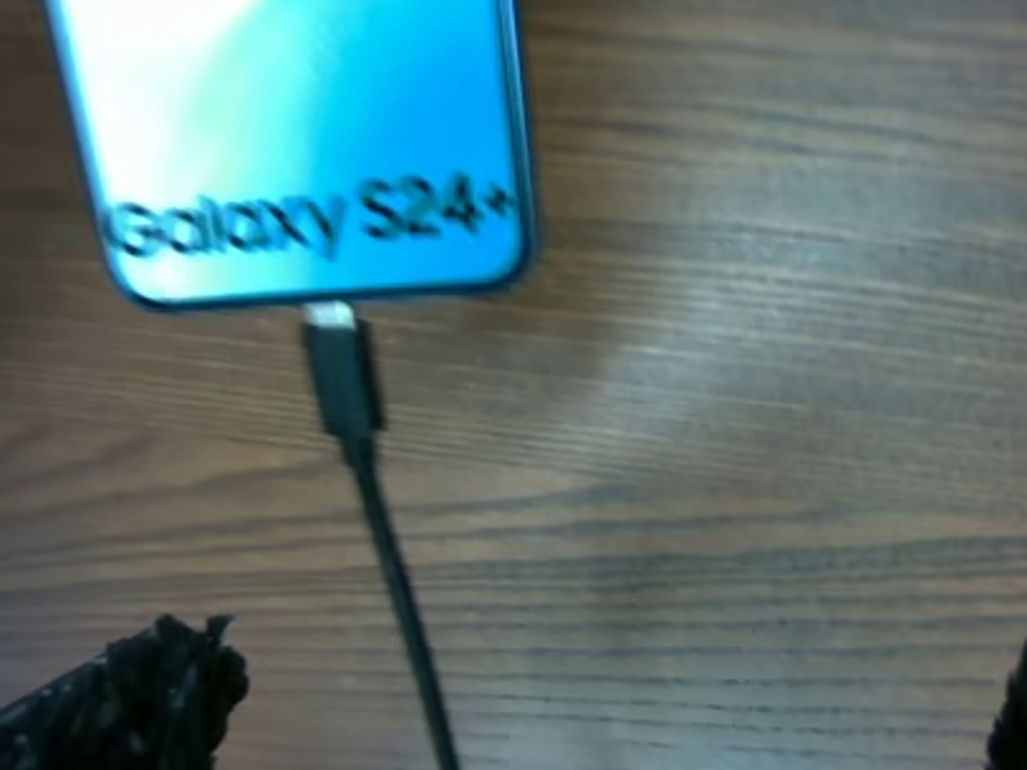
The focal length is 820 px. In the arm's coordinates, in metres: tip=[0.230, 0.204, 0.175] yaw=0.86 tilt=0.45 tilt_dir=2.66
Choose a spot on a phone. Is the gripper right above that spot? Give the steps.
Phone: at (291, 59)
Going straight down, the gripper lands at: (684, 477)
Offset right in the picture ~ -0.053 m
Offset up in the picture ~ 0.082 m
Picture right, in the arm's axes = (cos(yaw), sin(yaw)) = (cos(0.86), sin(0.86)) = (0.652, 0.758)
Picture up, in the arm's axes = (-sin(yaw), cos(yaw)) = (-0.758, 0.652)
Move = offset right * picture right + offset up * picture up = -0.053 * (0.652, 0.758) + 0.082 * (-0.758, 0.652) = (-0.097, 0.013) m
Target = tip + move = (0.230, 0.204) + (-0.097, 0.013) = (0.133, 0.217) m
Length of the move = sqrt((-0.097)**2 + 0.013**2) = 0.098 m
Lined up (within 0.02 m)? 0.098 >= 0.02, so no
